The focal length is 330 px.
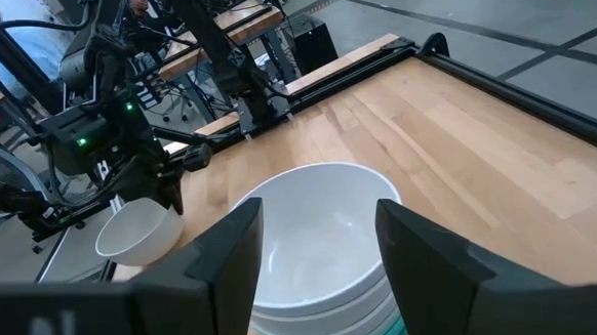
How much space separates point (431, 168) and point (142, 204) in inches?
19.38

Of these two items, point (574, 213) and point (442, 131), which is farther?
point (442, 131)

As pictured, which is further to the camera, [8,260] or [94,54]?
[8,260]

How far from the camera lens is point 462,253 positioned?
0.227 feet

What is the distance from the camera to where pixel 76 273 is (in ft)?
6.69

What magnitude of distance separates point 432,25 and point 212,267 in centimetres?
320.8

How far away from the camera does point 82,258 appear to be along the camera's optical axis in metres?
2.14

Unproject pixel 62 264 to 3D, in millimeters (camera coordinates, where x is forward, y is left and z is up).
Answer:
(2182, 1580, -651)

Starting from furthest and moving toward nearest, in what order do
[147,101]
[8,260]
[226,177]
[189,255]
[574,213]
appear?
[8,260] > [147,101] > [226,177] > [574,213] > [189,255]

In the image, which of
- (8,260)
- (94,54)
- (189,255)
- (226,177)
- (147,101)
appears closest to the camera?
(189,255)

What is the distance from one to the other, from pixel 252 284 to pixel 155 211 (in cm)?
56.8

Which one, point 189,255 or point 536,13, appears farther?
point 536,13

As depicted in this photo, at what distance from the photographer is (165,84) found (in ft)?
6.50

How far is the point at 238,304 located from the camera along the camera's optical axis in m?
0.07

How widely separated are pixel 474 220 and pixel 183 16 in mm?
569

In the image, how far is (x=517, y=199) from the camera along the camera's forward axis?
0.38 m

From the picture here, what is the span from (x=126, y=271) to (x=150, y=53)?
1.76 metres

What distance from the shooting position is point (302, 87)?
2.703 ft

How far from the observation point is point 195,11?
583 mm

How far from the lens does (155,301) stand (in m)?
0.04

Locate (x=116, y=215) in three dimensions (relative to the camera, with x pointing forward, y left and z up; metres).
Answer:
(0.578, 0.321, -0.085)

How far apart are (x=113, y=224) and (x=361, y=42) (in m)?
2.93

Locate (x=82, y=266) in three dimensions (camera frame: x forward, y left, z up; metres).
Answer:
(2.061, 1.359, -0.626)
